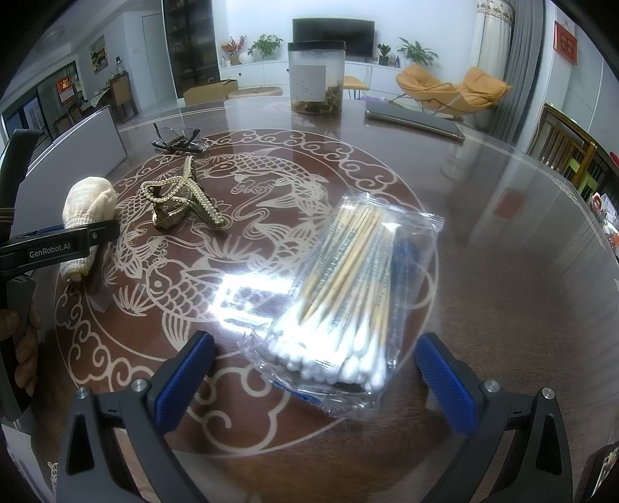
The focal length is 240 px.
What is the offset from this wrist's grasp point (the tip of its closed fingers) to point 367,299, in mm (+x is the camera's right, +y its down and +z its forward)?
(23, -22, -28)

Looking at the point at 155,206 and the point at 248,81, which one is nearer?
the point at 155,206

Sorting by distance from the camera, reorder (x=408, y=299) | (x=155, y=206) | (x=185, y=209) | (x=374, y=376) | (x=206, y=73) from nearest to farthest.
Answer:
(x=374, y=376), (x=408, y=299), (x=155, y=206), (x=185, y=209), (x=206, y=73)

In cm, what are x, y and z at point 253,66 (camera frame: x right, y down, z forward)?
(-70.9, -237.4, 204.4)

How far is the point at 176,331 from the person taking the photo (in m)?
0.12

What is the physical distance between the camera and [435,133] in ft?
1.00

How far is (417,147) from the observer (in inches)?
10.33

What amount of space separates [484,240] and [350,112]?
30.4 cm

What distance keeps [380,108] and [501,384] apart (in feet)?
1.36

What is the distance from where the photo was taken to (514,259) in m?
0.15

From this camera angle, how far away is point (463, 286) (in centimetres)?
14.0

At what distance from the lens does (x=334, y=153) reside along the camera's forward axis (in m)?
0.24

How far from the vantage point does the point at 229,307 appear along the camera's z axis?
0.13 m

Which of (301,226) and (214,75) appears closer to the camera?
(301,226)

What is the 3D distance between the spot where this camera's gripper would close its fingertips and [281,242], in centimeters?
6.6

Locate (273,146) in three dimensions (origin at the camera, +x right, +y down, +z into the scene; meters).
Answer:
(-0.045, -0.139, 0.251)

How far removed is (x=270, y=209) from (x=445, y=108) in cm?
225.3

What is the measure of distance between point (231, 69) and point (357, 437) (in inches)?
131.73

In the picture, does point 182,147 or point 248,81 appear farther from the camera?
point 248,81

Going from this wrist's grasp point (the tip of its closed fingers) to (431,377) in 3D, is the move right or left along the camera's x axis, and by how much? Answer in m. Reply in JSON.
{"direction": "right", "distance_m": 0.052}

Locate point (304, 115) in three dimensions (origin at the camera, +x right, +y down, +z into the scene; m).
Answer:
(-0.013, -0.237, 0.323)

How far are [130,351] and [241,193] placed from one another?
15.5 centimetres

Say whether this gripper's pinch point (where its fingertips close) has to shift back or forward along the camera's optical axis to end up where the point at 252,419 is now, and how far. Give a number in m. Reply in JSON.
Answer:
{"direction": "back", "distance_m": 0.032}

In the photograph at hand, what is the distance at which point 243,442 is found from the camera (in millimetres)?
89

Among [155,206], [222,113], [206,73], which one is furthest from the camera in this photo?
[206,73]

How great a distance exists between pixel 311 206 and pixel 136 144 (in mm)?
415

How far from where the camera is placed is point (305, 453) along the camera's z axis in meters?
0.09
